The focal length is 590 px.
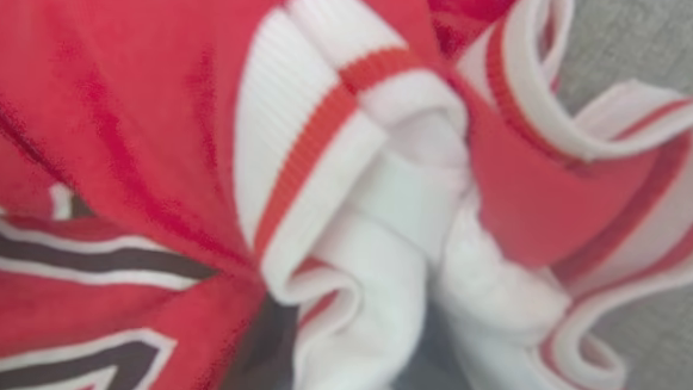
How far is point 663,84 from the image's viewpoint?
97 millimetres

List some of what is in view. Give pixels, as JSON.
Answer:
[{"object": "garment", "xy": [85, 106]}]

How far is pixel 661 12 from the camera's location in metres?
0.099

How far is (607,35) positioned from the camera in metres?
0.100

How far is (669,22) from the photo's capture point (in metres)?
0.098
